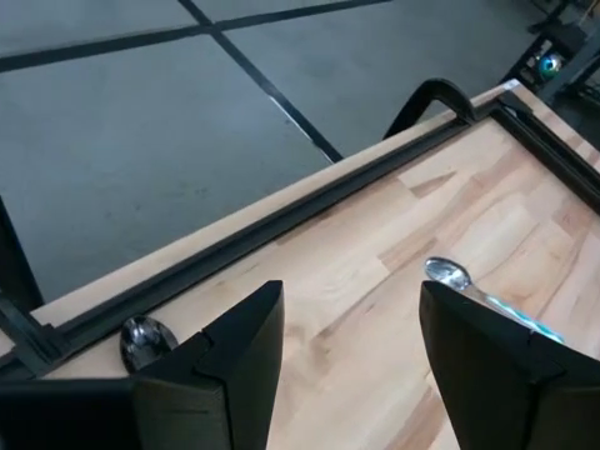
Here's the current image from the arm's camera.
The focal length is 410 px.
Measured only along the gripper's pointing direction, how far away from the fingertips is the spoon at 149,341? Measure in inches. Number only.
5.7

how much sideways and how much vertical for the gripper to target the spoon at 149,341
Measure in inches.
left 5.1, then down 4.6

